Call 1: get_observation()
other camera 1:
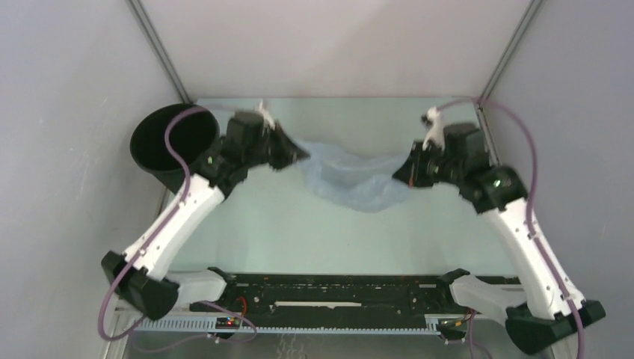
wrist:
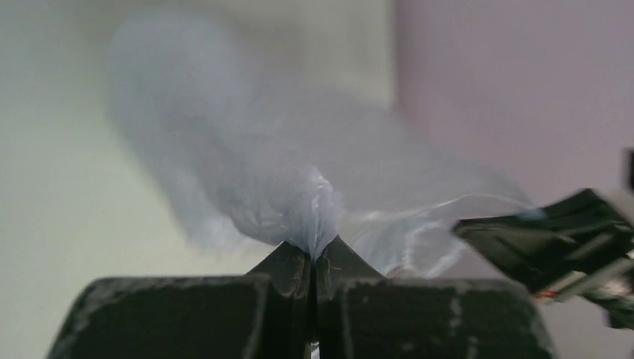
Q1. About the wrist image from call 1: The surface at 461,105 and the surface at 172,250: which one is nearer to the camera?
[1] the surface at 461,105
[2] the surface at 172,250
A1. [2] the surface at 172,250

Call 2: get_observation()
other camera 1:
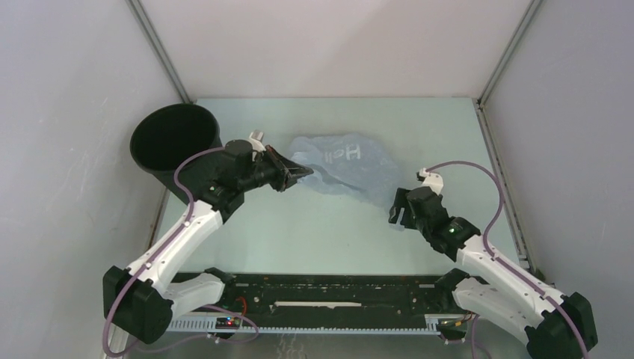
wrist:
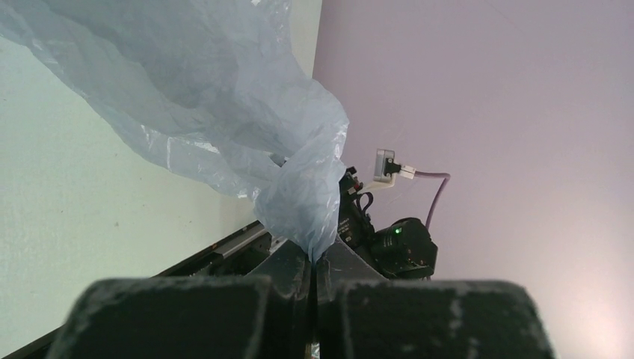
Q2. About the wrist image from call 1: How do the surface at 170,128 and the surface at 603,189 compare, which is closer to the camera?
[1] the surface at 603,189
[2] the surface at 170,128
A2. [2] the surface at 170,128

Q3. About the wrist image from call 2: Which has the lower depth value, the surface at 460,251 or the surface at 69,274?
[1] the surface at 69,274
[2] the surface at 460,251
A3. [1] the surface at 69,274

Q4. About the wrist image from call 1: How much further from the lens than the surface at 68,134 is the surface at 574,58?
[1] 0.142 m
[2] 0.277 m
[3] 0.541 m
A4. [2] 0.277 m

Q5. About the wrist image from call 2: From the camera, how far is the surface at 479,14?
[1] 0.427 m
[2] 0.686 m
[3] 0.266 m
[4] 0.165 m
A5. [2] 0.686 m

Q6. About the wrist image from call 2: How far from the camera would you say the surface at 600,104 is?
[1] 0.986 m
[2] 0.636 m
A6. [2] 0.636 m

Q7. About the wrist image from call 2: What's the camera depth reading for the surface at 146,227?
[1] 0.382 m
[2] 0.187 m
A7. [1] 0.382 m

